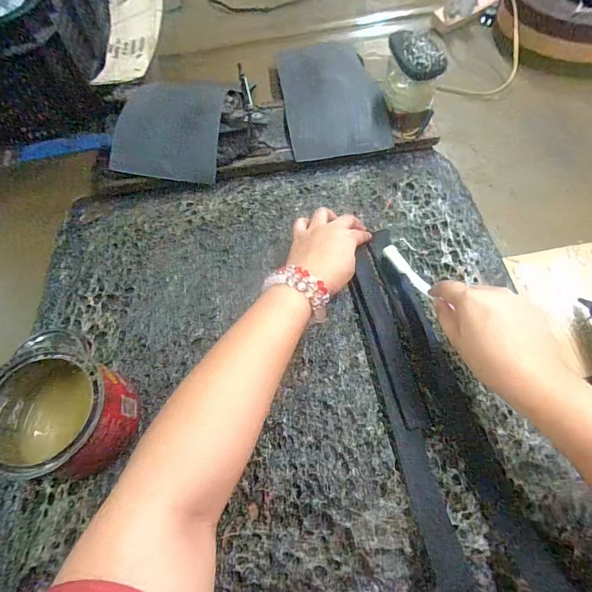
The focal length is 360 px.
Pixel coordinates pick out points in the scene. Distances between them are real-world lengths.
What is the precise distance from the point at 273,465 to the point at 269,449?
0.55 inches

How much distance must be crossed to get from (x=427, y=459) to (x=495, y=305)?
0.159m

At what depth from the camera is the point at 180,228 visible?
48.7 centimetres

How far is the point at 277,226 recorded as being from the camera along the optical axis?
1.570 ft

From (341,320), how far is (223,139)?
305 mm

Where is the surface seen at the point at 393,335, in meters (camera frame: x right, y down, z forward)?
(0.105, 0.043, 0.388)

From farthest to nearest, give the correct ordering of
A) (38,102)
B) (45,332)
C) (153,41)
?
1. (153,41)
2. (38,102)
3. (45,332)

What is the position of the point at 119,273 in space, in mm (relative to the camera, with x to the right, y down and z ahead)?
(-224, -29, 457)

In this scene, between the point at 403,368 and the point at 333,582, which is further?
the point at 403,368

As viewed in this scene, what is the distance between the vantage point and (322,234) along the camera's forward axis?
1.257ft

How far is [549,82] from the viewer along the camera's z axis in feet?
1.961

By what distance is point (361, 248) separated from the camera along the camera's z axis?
0.419 meters

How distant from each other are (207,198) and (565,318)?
1.539ft

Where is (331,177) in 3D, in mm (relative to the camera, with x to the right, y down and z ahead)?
(51, -171, 519)

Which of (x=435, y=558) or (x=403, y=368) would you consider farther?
(x=403, y=368)

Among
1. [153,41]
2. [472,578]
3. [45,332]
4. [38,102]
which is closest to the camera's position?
[472,578]

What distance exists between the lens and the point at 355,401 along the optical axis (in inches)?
14.46

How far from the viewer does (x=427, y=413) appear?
0.356m

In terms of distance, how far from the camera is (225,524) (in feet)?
1.061

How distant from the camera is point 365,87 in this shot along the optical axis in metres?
0.530

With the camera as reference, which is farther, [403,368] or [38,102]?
[38,102]

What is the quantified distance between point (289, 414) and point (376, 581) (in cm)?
15.3

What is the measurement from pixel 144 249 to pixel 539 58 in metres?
0.715
